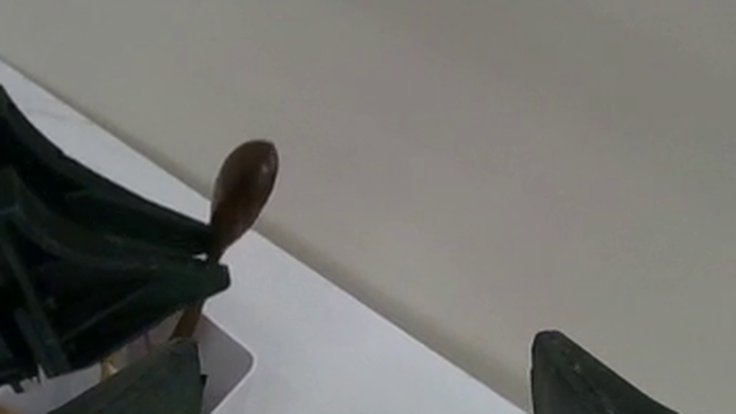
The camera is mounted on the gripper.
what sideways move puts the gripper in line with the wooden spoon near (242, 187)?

left 0.058 meters

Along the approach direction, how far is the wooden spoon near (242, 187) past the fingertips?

0.160 meters

